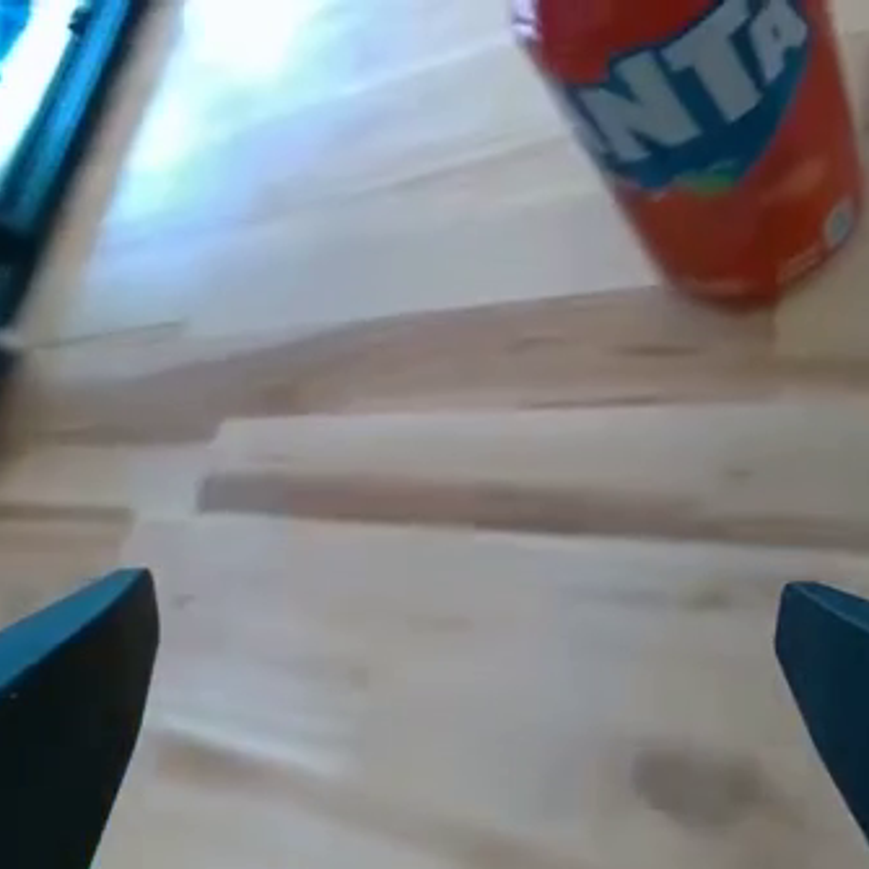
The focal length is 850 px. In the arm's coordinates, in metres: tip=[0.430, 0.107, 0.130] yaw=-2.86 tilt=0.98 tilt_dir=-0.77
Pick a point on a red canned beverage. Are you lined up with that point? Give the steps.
Red canned beverage: pixel (693, 81)
Going straight down, the gripper lands at: (780, 739)
Error right in the picture ≈ 0.028 m (measured in the arm's xy plane; from this camera angle, the point appears left of the landing spot)
Error up in the picture ≈ 0.125 m
Picture right, in the arm's axes = (cos(yaw), sin(yaw)) = (cos(-2.86), sin(-2.86)) = (-0.961, -0.278)
Picture up, in the arm's axes = (-sin(yaw), cos(yaw)) = (0.278, -0.961)
Move = error right × picture right + error up × picture up = 0.028 × (-0.961, -0.278) + 0.125 × (0.278, -0.961) = (0.008, -0.128) m
Goal = tip + move = (0.430, 0.107) + (0.008, -0.128) = (0.438, -0.021) m
Length of the move = √(0.008² + (-0.128)²) = 0.128 m
Lined up (within 0.02 m)? 0.128 ≥ 0.02, so no
